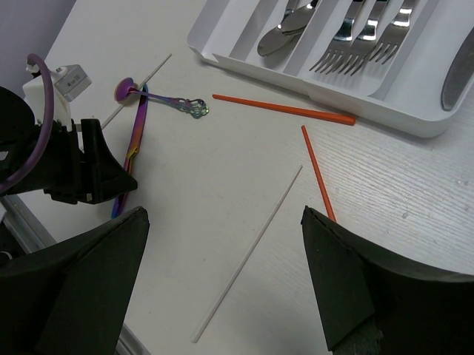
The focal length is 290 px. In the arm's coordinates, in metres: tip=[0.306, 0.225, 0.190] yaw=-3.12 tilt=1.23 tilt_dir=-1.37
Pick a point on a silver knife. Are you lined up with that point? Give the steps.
Silver knife: at (461, 69)
Where the gripper would land if lowered vertically: (304, 242)
Offset right in the picture ≈ 0.159 m
Offset up in the picture ≈ 0.151 m
Picture right, in the arm's axes = (cos(yaw), sin(yaw)) = (cos(-3.12), sin(-3.12)) = (-1.000, -0.022)
Picture up, in the arm's axes = (-sin(yaw), cos(yaw)) = (0.022, -1.000)
Move = offset right × picture right + offset up × picture up = 0.159 × (-1.000, -0.022) + 0.151 × (0.022, -1.000) = (-0.156, -0.154) m
New position = tip + move = (0.306, 0.225) + (-0.156, -0.154) = (0.150, 0.071) m
Length of the move = √((-0.156)² + (-0.154)²) = 0.219 m
Lined up (within 0.02 m)? 0.219 ≥ 0.02, so no
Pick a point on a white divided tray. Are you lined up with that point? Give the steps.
White divided tray: at (395, 94)
Where the gripper would land if lowered vertically: (304, 242)
Offset right in the picture ≈ 0.104 m
Offset up in the picture ≈ 0.143 m
Picture right, in the arm's axes = (cos(yaw), sin(yaw)) = (cos(-3.12), sin(-3.12)) = (-1.000, -0.022)
Picture up, in the arm's axes = (-sin(yaw), cos(yaw)) = (0.022, -1.000)
Move = offset right × picture right + offset up × picture up = 0.104 × (-1.000, -0.022) + 0.143 × (0.022, -1.000) = (-0.101, -0.145) m
New position = tip + move = (0.306, 0.225) + (-0.101, -0.145) = (0.205, 0.080) m
Length of the move = √((-0.101)² + (-0.145)²) = 0.177 m
Lined up (within 0.02 m)? 0.177 ≥ 0.02, so no
